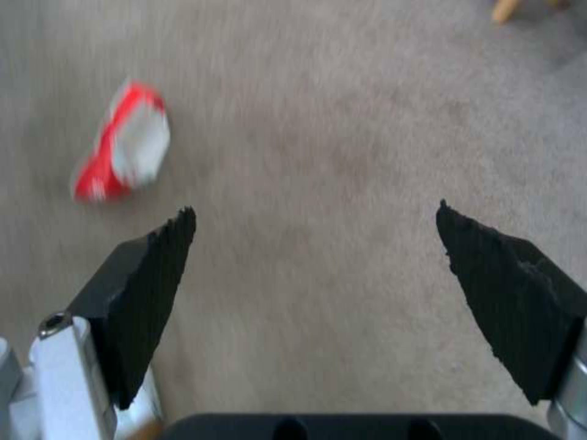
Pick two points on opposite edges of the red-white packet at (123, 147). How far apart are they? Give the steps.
Physical size ~ 10.4 cm
Endpoints: (98, 136), (161, 164)
Apparent size = sqrt((161 - 98)**2 + (164 - 136)**2) = 69 px
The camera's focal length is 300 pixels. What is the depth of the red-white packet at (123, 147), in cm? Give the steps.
Depth = focal length * physical size / apparent size = 300 * 10.4 / 69 = 45.2 cm
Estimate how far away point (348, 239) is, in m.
0.464
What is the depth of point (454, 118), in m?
0.561
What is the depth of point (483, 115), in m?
0.570
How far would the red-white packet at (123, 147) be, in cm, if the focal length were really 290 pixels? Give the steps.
Depth = focal length * physical size / apparent size = 290 * 10.4 / 69 = 43.7 cm
